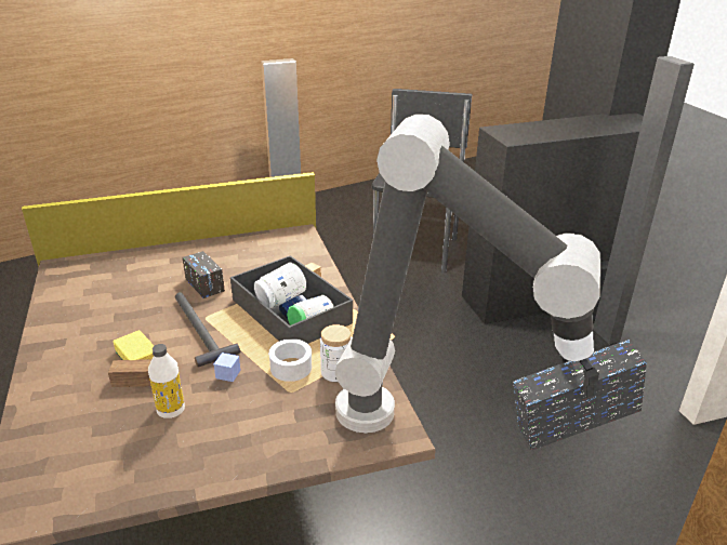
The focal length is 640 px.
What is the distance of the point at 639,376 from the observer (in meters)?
1.195

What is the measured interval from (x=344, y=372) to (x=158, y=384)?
40.1 centimetres

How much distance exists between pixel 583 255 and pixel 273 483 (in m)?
0.719

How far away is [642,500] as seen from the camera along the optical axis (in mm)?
2205

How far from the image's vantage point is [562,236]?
1.082m

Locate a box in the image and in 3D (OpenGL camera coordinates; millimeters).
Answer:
(203, 274), at (-446, -5, -1780)

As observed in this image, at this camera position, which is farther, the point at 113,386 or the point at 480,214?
the point at 113,386

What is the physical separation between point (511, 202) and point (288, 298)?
81.5 cm

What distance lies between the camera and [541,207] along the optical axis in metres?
2.812

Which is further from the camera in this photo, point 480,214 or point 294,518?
point 294,518

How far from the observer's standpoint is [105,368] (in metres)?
1.543

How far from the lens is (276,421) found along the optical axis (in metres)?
1.399

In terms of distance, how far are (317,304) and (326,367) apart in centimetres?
20.7

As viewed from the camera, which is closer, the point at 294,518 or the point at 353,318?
the point at 353,318

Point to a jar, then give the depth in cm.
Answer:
[280, 286], 168.2 cm

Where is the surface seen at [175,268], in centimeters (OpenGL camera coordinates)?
(-57.7, 1.2, -195.2)

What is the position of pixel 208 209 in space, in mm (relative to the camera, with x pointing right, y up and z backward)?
(-506, 206, -2074)

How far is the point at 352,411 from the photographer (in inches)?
54.29

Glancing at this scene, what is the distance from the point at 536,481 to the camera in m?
2.262
